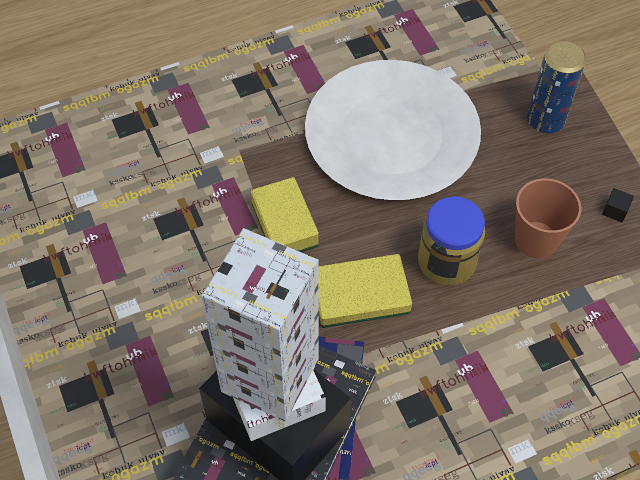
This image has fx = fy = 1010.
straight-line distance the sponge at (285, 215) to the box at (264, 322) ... 47 cm
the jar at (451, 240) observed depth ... 118 cm
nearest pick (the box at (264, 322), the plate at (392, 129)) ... the box
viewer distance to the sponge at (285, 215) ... 127 cm
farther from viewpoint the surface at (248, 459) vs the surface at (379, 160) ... the surface at (379, 160)
